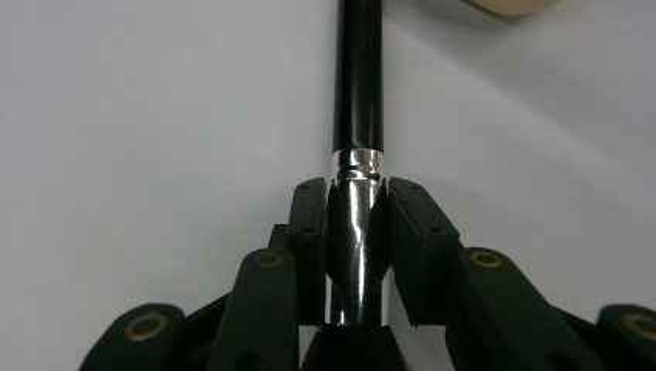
Could you estimate how far the black handle at pixel [359, 85] is from the camera? [cm] Use a full sentence. Measured from the camera, the black handle at pixel [359, 85] is 9.2 cm away.
depth from camera for the spot at pixel [23, 325]
[cm] Use a full sentence. The spot at pixel [23, 325] lies at roughly 11.0 cm from the camera.
What's the depth of the spot at pixel [95, 198] in this frame? [cm] Use a full sentence. Looking through the camera, the spot at pixel [95, 198] is about 11.9 cm away.
